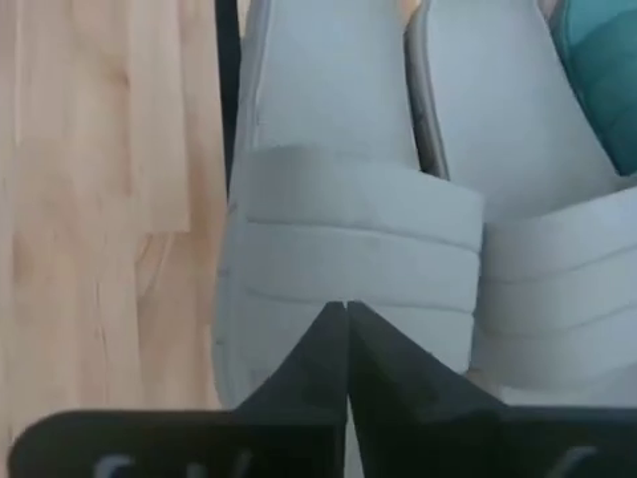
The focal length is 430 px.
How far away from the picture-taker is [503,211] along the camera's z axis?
0.667ft

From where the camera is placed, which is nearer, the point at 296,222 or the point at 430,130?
the point at 296,222

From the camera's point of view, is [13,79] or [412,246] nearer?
[412,246]

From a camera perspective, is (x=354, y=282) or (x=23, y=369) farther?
(x=23, y=369)

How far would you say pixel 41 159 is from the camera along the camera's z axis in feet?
1.145

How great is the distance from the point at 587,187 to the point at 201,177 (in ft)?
0.920

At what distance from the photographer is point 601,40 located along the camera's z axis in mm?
222

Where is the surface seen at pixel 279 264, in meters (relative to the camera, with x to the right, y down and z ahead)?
(-0.013, 0.008, 0.140)

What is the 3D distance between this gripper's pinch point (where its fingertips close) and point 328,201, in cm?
4.4

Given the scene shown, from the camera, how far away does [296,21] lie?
0.185 meters

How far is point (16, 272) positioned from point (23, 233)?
32 millimetres

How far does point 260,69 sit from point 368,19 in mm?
73

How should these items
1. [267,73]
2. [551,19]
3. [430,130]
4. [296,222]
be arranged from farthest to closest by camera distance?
[551,19], [430,130], [267,73], [296,222]

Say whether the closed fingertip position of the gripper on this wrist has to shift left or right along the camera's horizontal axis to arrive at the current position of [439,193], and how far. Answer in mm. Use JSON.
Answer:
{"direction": "right", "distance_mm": 36}

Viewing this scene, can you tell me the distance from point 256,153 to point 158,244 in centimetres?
23.3

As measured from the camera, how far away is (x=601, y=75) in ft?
0.724

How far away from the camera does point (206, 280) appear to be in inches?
13.78

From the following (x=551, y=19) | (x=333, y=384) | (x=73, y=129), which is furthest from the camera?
(x=73, y=129)

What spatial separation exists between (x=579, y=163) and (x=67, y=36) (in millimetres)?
411

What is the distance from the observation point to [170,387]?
1.083ft

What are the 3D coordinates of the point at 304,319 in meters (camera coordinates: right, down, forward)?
(-0.005, 0.026, 0.139)

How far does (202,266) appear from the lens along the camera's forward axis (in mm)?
352

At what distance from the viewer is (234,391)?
5.63 inches

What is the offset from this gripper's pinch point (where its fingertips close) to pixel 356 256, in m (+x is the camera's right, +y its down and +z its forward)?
(0.004, -0.013, 0.033)

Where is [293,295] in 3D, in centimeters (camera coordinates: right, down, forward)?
(-0.8, 1.8, 13.9)

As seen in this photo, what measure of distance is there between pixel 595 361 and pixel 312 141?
0.145 m

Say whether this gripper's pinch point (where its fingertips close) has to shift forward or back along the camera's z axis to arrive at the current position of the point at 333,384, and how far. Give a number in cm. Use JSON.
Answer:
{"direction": "back", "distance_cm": 4.5}
